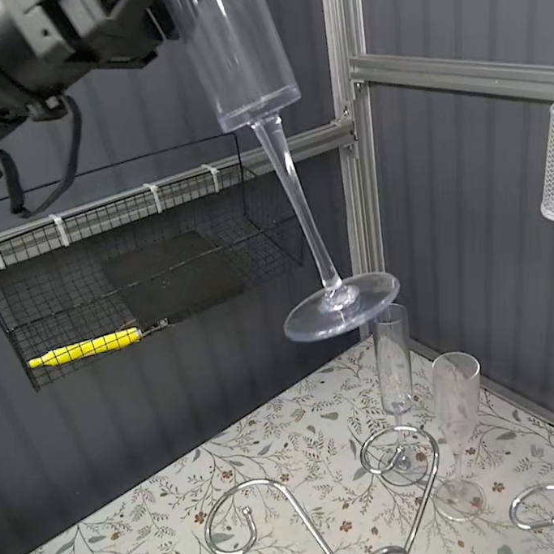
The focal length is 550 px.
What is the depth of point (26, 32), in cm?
22.3
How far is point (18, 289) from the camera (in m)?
0.666
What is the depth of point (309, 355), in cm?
105.3
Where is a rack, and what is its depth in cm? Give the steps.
Pixel: (113, 268)
Edge pixels: (99, 169), (170, 326)
Size in the image = sqrt((170 - 99)^2 + (326 - 169)^2) = 172 px
Physical size ≈ 22.0 cm
Depth = focal length * physical size / size in the image = 550 * 22.0 / 172 = 70.3 cm
